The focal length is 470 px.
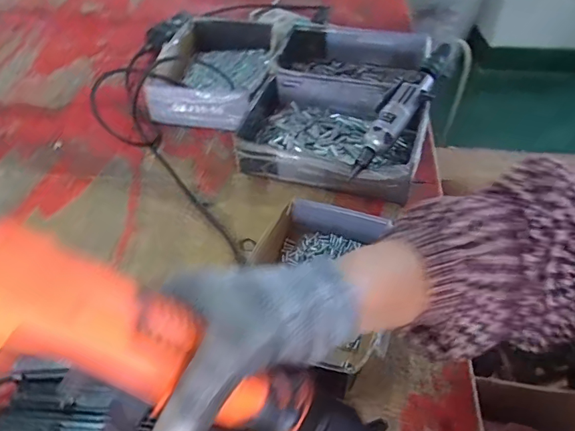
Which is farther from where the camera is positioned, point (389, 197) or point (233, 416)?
point (389, 197)

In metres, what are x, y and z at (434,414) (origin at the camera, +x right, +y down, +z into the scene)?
(0.135, 0.183, 0.434)

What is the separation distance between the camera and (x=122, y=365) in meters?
0.201

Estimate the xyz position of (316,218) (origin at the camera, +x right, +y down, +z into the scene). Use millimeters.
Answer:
(34, 4, 559)

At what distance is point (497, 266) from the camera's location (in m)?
0.292

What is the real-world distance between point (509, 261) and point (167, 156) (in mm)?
537

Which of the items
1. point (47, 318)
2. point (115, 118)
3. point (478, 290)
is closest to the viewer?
point (47, 318)

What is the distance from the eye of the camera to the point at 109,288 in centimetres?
21.2

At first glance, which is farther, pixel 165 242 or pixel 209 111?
pixel 209 111

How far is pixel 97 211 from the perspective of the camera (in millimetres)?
618

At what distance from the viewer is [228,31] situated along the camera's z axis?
0.868 meters

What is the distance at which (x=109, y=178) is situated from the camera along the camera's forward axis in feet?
2.182

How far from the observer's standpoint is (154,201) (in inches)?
25.37

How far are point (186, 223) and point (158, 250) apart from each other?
0.169 ft

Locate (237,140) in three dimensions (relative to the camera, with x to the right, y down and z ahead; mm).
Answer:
(-68, -101, 643)

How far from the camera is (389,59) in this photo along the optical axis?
2.758 feet

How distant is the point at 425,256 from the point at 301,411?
4.53 inches

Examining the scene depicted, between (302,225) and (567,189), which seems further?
(302,225)

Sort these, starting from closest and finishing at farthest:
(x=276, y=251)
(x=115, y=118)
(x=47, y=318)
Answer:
(x=47, y=318), (x=276, y=251), (x=115, y=118)

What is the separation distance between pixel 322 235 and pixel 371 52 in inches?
16.62

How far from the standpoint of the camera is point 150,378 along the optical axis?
206mm

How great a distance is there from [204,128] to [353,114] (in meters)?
0.238

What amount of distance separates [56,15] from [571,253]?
4.086 ft
